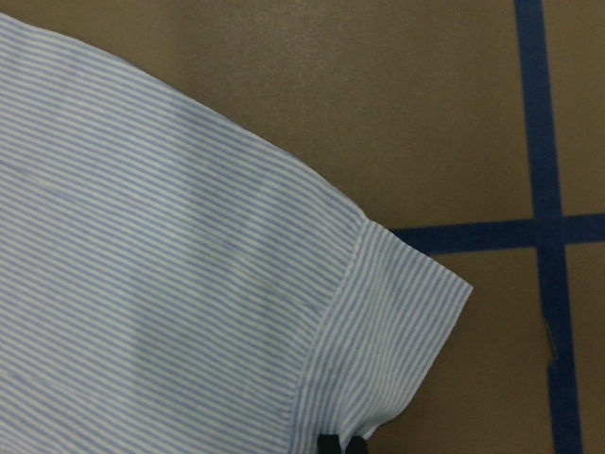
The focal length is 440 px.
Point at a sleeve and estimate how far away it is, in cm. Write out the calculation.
Pixel: (389, 321)
Opposite edges: (329, 434), (419, 252)
Size in the image = √((419 − 329)² + (434 − 252)²) = 203 px
Actual size ≈ 6.9 cm
Distance = focal length × actual size / size in the image = 440 × 6.9 / 203 = 15.0 cm
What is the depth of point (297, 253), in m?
0.155
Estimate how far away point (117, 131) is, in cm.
15.9
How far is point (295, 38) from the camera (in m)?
0.158
